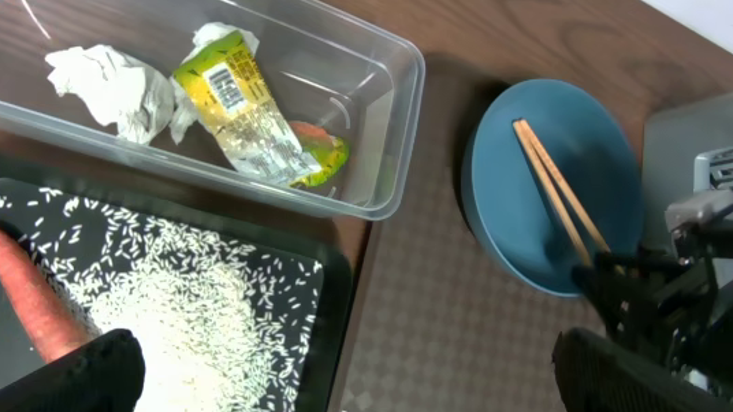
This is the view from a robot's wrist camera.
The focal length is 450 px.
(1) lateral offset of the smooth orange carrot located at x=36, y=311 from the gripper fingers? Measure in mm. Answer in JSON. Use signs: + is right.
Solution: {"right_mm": -198}
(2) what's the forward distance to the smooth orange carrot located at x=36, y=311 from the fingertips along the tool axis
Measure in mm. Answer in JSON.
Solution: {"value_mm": 148}
